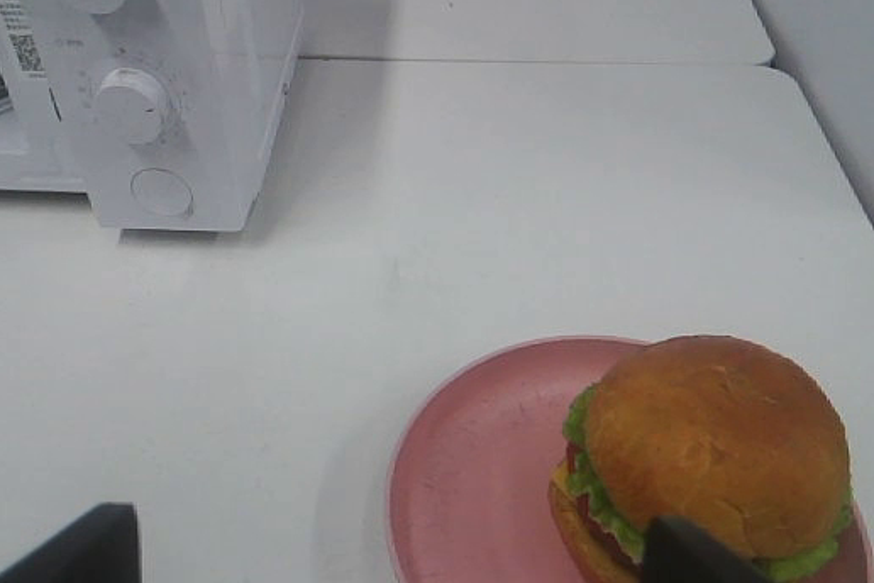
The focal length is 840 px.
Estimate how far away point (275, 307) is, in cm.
49.8
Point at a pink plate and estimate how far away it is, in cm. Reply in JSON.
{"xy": [478, 514], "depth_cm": 38.1}
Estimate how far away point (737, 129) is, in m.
0.60
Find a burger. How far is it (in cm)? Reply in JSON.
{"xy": [713, 439], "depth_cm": 29.6}
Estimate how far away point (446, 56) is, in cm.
69.1
